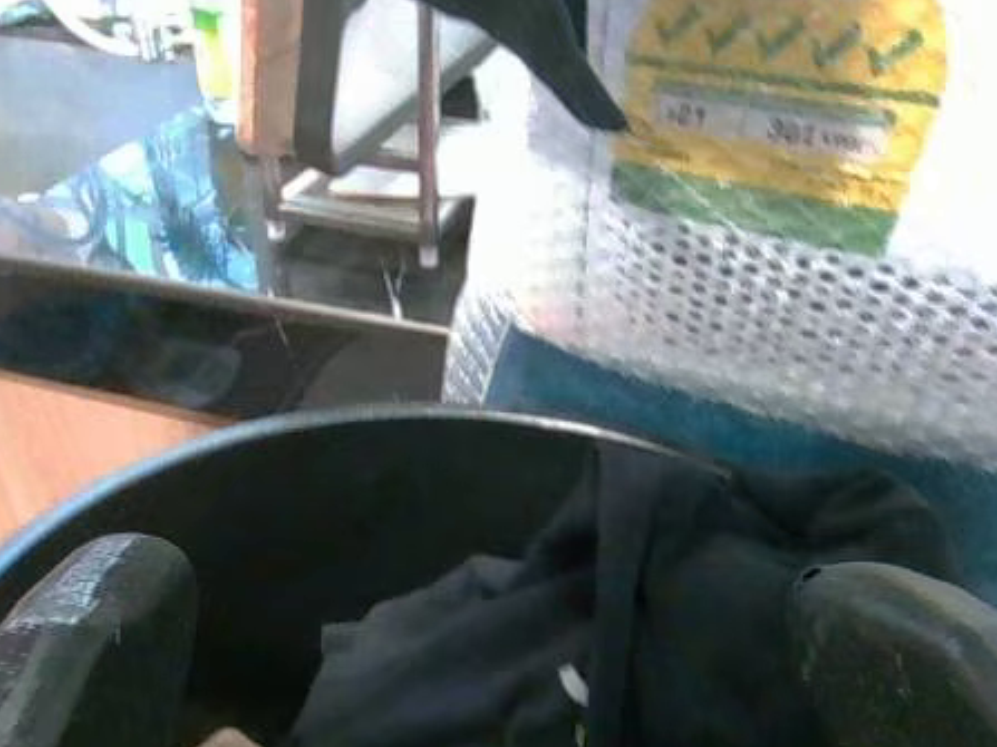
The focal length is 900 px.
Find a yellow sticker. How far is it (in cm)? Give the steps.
Location: (783, 90)
Opposite edges: (628, 61), (934, 112)
Apparent size = sqrt((934 - 628)^2 + (112 - 61)^2) = 310 px
True size ≈ 8.2 cm
Depth = focal length * true size / apparent size = 900 * 8.2 / 310 = 23.8 cm
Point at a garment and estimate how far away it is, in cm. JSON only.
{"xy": [581, 721], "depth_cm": 26.9}
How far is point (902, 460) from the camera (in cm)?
29.8
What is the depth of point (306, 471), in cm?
33.6
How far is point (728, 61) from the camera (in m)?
0.245
